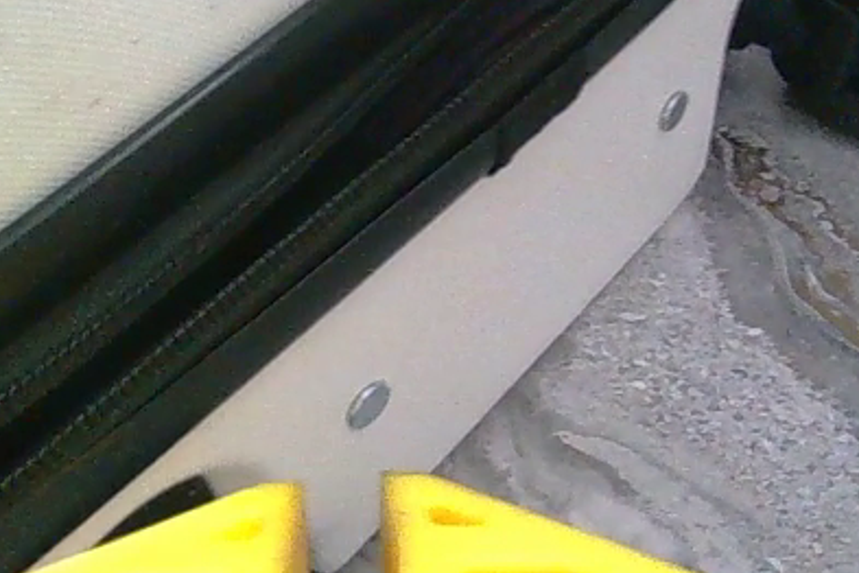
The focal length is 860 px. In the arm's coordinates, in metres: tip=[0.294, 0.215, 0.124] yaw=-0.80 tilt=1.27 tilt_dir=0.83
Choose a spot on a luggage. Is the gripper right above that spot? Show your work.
Luggage: at (276, 40)
Where the gripper would land: below the picture
Error right in the picture ~ -0.004 m
Error up in the picture ~ 0.058 m
Picture right, in the arm's axes = (cos(yaw), sin(yaw)) = (cos(-0.80), sin(-0.80)) = (0.697, -0.717)
Picture up, in the arm's axes = (-sin(yaw), cos(yaw)) = (0.717, 0.697)
Move = error right * picture right + error up * picture up = -0.004 * (0.697, -0.717) + 0.058 * (0.717, 0.697) = (0.039, 0.043) m
New position = tip + move = (0.294, 0.215) + (0.039, 0.043) = (0.333, 0.258) m
Length of the move = sqrt(0.039**2 + 0.043**2) = 0.058 m
Lined up (within 0.02 m)? 0.058 >= 0.02, so no
